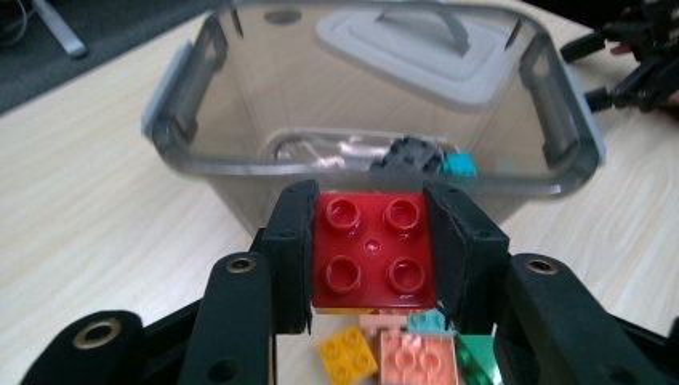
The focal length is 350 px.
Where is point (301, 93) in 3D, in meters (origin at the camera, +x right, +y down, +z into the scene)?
(-0.035, -0.093, 0.327)

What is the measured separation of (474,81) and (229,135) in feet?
0.693

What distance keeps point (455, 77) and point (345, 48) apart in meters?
0.100

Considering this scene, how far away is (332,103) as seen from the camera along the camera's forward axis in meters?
0.336

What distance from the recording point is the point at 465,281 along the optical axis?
7.6 centimetres

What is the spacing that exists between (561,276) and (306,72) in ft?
0.922

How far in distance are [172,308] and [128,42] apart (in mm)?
1585

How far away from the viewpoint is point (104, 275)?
27.8 cm

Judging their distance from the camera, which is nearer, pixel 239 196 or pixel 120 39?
pixel 239 196

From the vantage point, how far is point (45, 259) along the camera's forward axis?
286 millimetres

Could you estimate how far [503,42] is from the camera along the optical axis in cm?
26.0

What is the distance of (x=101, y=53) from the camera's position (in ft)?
4.636

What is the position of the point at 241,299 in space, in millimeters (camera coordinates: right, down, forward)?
(-17, 18, 60)

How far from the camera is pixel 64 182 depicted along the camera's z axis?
327 millimetres

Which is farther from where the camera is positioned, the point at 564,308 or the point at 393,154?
the point at 393,154

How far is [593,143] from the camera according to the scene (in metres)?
0.182

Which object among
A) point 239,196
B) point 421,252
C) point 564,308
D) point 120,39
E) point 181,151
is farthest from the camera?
point 120,39

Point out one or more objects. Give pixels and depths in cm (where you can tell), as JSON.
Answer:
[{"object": "clear bin", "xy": [172, 121]}, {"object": "red brick", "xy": [370, 249], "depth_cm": 9.7}]
